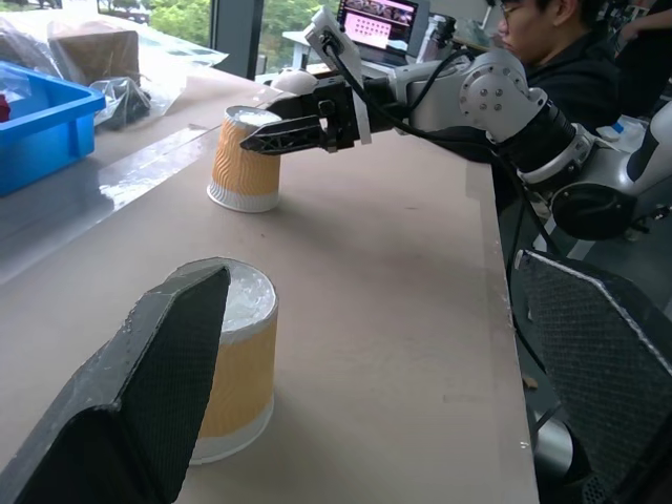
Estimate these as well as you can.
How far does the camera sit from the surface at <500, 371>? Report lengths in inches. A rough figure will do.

12 in

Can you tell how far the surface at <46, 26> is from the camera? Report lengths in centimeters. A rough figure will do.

47 cm

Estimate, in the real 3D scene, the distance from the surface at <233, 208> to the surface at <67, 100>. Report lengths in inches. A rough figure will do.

8 in

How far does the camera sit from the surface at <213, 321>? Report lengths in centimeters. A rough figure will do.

9 cm

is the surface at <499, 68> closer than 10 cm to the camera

no

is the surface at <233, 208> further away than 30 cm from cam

yes

